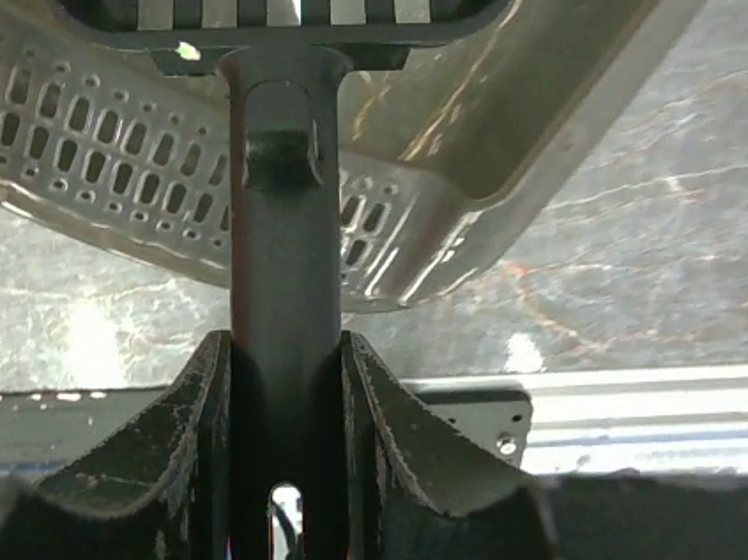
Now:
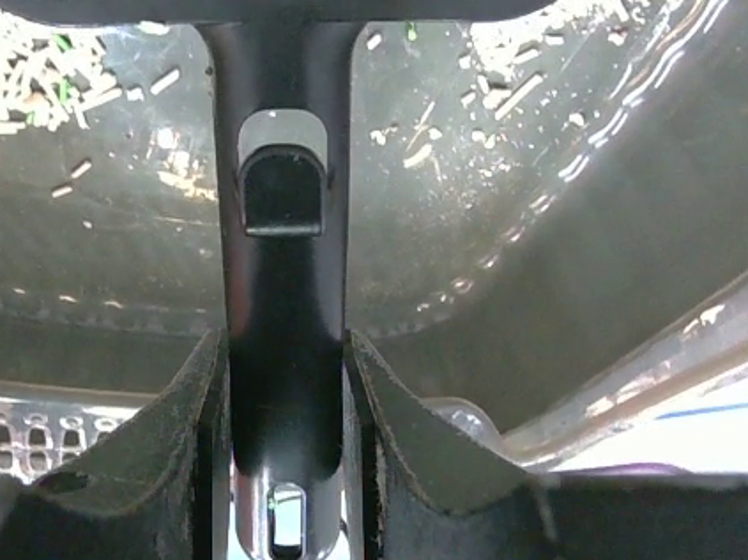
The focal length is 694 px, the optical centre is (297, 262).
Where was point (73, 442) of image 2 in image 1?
[78, 119]
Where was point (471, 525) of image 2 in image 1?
on the gripper
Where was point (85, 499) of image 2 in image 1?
on the gripper
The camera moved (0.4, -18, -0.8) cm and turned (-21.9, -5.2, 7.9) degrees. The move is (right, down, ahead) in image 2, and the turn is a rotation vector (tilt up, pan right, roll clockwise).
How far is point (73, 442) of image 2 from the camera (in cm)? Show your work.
Match in image 1: (78, 119)
Lens distortion: small
With the camera's turn undone = (78, 119) rotated by (21.9, 5.2, -7.9) degrees = (77, -154)
Shift in y = -154 - 442 = -596 px
Pixels from centre = -154 - 262 = -416 px
Depth = (focal length * move down - pixels from centre * move ahead) / shift = (694 * (-18) - (-416) * (-0.8)) / (-596) = (-12492 - 332.8) / (-596) = -12824.8 / (-596) = 21.5 cm
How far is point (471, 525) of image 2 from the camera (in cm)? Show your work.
Match in image 1: it moves with the camera, so can't triangulate
Estimated depth: about 4.2 cm
